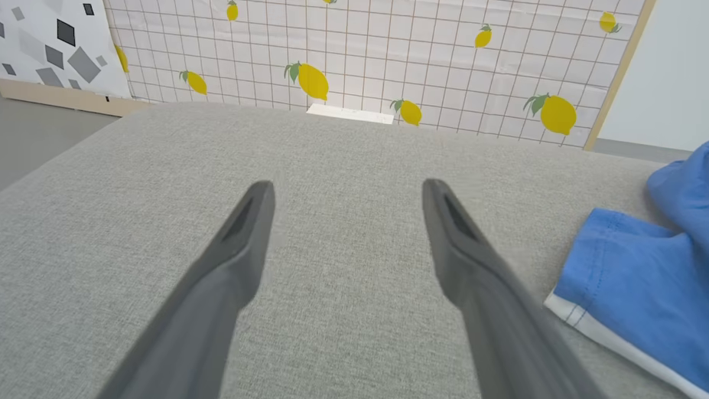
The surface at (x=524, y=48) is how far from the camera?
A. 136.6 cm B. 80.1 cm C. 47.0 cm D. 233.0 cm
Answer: B.
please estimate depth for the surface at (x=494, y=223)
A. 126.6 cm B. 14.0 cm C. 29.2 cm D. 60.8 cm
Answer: C.
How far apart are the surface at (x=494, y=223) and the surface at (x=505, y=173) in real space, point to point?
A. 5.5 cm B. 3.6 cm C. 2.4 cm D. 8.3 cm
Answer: D.
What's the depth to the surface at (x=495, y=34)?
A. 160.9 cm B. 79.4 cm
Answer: B.
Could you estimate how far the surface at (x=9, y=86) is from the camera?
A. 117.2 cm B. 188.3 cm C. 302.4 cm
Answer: A.
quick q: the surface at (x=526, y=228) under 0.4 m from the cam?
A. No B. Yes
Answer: B.
